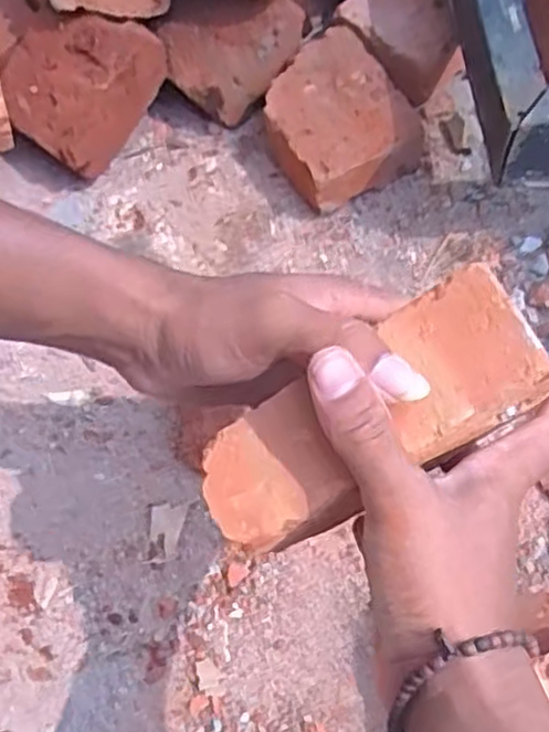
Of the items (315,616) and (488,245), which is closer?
(315,616)

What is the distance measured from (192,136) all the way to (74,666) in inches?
17.84

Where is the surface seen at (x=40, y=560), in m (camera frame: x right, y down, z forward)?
(-0.167, 0.139, 0.537)

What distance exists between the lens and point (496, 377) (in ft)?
0.887

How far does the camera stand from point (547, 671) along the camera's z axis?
395 millimetres

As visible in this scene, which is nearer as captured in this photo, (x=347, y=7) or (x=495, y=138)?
(x=495, y=138)

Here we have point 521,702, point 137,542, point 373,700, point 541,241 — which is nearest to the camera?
point 521,702

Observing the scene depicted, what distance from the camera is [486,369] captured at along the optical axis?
27.2 centimetres

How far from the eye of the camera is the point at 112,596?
0.522 metres

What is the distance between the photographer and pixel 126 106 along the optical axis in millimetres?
656

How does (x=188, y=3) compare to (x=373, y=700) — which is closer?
(x=373, y=700)

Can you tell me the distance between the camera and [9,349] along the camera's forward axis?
61.2 centimetres

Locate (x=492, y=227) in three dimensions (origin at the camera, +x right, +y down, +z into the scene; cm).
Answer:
(18.0, -11.2, 64.3)

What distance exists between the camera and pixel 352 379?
0.262 metres

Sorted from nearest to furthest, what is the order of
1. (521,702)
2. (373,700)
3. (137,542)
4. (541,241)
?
(521,702), (373,700), (137,542), (541,241)

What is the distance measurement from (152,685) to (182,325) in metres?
0.301

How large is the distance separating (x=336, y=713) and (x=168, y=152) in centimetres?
48.1

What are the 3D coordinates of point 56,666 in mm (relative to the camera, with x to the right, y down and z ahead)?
(-148, 204, 503)

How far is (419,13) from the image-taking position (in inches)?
26.85

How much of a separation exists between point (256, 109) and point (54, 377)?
28.9 cm

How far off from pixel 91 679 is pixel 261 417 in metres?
0.297

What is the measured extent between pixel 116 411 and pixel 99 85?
0.258m

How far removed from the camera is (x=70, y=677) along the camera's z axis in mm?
499
